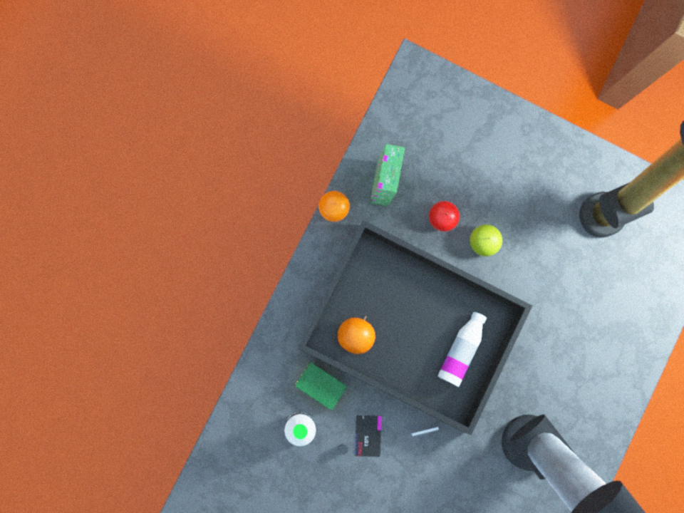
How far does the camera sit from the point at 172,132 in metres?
2.798

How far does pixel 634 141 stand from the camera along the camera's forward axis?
2869 mm

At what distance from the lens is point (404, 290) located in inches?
82.52

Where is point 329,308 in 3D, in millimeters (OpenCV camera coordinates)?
(-27, 111, 2083)

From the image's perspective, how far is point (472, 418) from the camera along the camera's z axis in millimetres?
2006

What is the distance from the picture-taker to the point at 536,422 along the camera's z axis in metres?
1.954

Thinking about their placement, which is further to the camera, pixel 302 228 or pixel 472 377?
pixel 302 228

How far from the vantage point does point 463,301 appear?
6.891 ft

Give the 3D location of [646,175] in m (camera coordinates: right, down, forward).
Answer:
(0.555, -0.147, 1.766)

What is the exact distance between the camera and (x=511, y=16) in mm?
2890

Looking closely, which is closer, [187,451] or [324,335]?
[324,335]

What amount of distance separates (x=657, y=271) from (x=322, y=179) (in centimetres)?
104.0

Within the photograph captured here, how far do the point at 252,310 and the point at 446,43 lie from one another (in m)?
0.973

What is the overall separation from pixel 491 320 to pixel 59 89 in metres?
1.471

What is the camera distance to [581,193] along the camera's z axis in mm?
2143

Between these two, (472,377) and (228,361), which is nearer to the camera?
(472,377)

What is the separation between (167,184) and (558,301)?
121.7 cm
